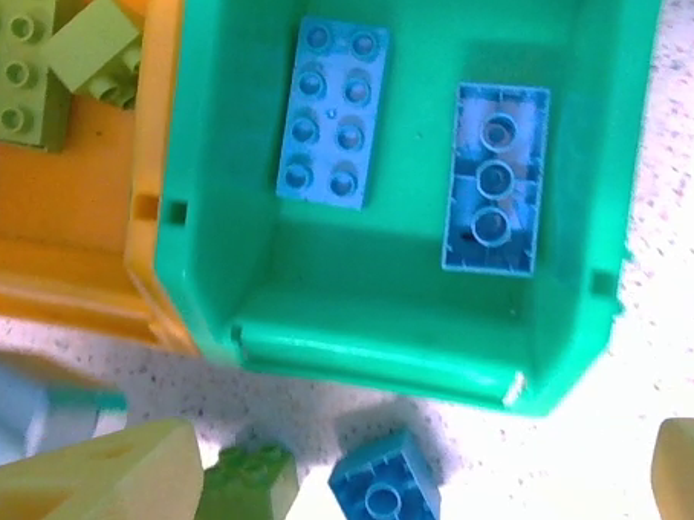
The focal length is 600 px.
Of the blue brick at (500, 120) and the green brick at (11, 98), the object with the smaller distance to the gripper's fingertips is the blue brick.
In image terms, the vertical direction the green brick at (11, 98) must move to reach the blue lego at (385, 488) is down.
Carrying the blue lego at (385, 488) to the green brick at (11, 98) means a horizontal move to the left in the frame.
